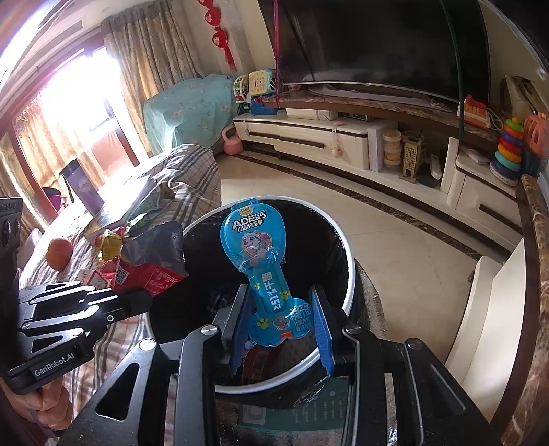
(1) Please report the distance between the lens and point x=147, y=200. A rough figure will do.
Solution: about 0.32 m
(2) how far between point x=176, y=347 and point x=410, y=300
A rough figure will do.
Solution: about 0.71 m
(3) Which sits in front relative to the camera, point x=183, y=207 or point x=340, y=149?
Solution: point x=183, y=207
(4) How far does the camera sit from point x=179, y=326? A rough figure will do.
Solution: about 0.19 m
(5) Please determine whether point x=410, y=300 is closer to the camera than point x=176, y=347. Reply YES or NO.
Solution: NO
